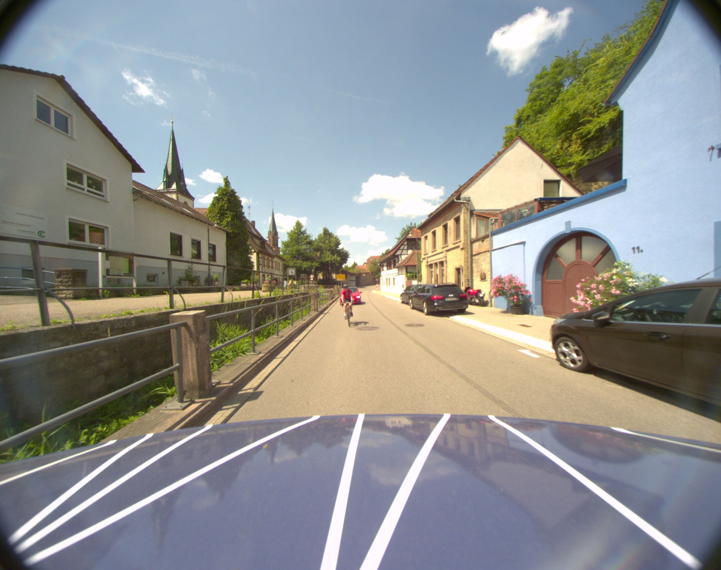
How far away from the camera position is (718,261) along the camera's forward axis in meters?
4.97

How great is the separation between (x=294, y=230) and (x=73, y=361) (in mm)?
56841

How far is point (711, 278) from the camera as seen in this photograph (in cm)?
505

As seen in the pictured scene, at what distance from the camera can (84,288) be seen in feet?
27.9

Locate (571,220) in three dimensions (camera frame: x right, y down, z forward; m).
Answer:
(6.95, -2.24, 8.38)

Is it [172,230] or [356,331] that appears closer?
[356,331]

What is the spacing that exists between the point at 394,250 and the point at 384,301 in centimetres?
1465

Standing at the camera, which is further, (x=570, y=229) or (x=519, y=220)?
(x=519, y=220)

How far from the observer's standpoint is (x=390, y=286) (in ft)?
128

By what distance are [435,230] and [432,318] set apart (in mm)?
11961

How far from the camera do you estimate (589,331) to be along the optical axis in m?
3.79

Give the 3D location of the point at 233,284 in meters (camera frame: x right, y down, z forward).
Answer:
(-14.36, -0.42, 28.35)

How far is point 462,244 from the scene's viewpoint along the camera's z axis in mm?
16141

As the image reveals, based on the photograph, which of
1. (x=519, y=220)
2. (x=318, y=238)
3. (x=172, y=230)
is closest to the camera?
(x=519, y=220)

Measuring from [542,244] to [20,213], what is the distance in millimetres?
21447

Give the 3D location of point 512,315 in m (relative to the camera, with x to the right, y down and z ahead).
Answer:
(6.38, 1.18, 10.71)

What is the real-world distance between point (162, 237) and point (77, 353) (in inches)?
789

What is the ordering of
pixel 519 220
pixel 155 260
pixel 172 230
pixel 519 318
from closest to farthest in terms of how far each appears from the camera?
pixel 519 318 < pixel 519 220 < pixel 155 260 < pixel 172 230

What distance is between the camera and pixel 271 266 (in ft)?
134

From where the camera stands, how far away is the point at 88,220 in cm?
1338

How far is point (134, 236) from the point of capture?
54.1 ft

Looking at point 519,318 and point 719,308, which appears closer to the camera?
point 719,308

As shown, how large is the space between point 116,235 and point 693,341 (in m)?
22.0
